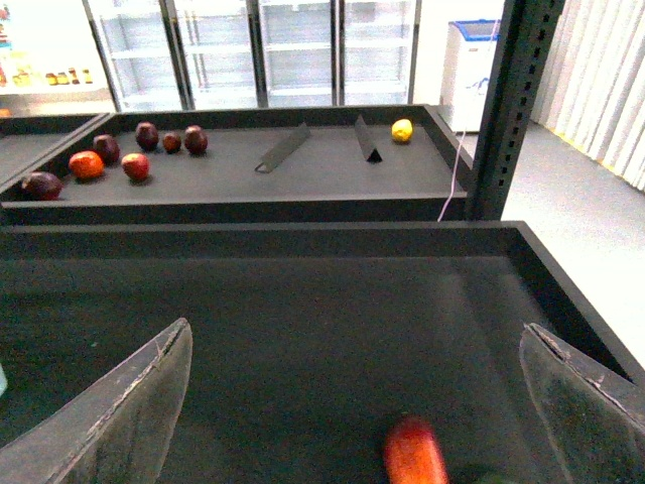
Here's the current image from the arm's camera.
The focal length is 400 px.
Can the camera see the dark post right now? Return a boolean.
True
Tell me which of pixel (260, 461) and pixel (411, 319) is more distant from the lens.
Pixel (411, 319)
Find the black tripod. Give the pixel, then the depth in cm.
I can't see the black tripod here.
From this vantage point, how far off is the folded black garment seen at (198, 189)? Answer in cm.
This photo doesn't show any folded black garment.
